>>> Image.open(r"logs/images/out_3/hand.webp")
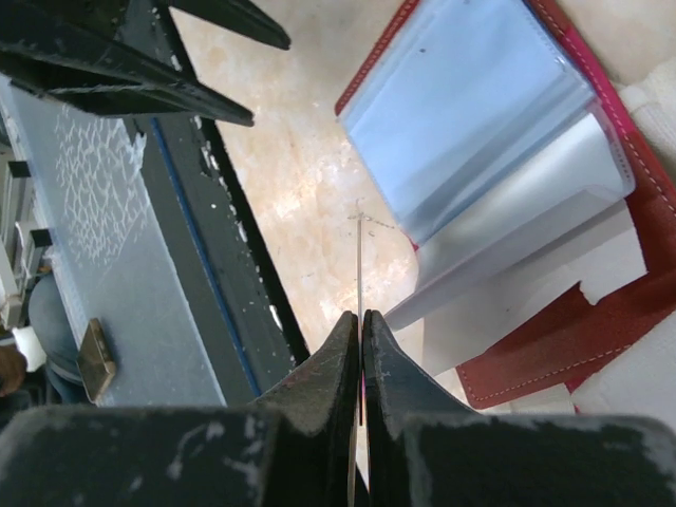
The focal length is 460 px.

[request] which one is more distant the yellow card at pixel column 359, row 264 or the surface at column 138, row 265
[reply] the surface at column 138, row 265
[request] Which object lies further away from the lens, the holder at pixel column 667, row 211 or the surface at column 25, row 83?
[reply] the surface at column 25, row 83
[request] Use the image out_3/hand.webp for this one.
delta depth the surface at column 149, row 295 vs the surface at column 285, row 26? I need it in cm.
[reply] about 21.7 centimeters
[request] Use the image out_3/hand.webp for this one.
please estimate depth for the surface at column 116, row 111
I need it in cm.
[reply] about 20.8 centimeters
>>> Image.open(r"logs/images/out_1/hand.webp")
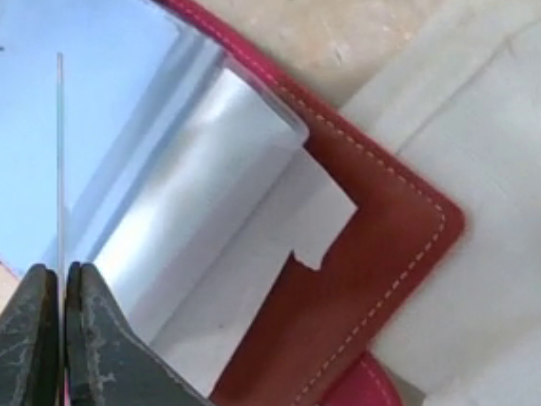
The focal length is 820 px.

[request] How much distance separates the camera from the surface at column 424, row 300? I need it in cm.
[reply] about 20.3 centimeters
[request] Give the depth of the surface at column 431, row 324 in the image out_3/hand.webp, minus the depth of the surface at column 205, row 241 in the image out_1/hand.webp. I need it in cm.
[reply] -3.5 centimeters
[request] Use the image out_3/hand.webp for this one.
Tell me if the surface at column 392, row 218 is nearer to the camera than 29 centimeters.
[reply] yes
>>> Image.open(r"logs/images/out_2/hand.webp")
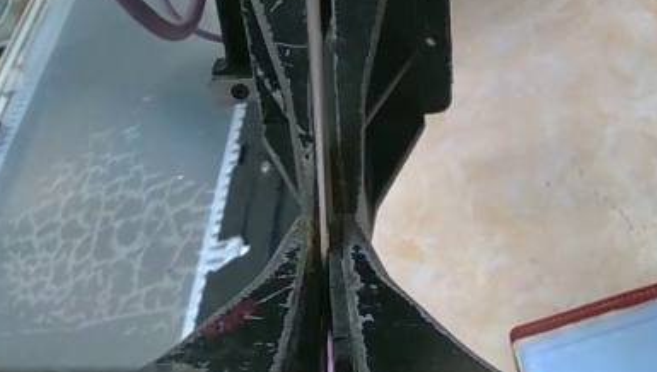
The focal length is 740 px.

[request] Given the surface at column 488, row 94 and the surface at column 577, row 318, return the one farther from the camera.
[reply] the surface at column 488, row 94
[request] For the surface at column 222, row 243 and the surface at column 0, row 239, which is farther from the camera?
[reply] the surface at column 0, row 239
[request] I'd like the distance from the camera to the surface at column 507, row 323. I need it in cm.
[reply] about 39.5 centimeters
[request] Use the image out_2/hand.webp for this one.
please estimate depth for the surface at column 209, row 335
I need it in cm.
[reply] about 8.9 centimeters
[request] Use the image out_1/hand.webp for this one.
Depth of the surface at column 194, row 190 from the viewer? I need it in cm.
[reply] about 21.9 centimeters
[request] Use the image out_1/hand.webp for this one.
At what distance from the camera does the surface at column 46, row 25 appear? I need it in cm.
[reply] about 23.0 centimeters
